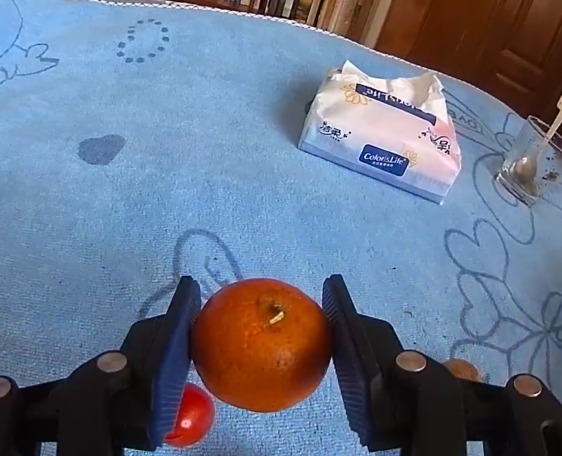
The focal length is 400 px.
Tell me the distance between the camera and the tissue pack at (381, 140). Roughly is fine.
28cm
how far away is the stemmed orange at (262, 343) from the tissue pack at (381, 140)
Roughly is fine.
22cm
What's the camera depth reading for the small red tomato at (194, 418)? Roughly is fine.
14cm
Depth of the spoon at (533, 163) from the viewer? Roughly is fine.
34cm
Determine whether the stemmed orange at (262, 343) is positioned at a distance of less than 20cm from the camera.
yes
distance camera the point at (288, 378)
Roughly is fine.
10cm
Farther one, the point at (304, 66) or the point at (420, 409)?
the point at (304, 66)
